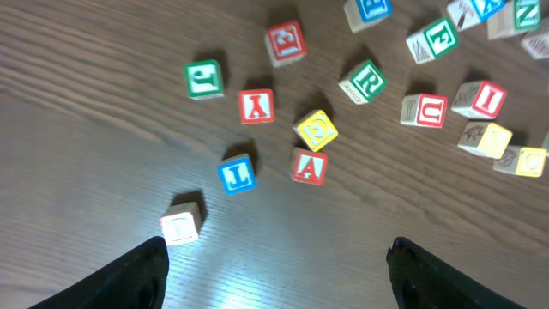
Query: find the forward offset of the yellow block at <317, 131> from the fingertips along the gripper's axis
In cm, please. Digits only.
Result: 17.8
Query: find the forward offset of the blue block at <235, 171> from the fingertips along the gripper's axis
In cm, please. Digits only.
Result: 15.8
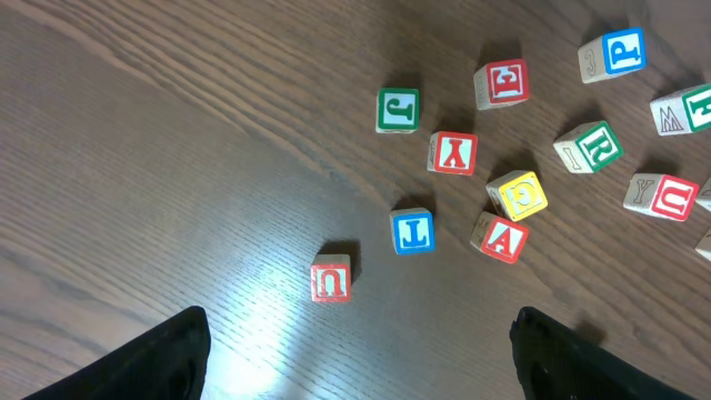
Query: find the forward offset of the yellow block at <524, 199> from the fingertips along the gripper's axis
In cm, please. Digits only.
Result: 17.6
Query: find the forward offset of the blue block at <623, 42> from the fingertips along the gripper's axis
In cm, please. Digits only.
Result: 21.5
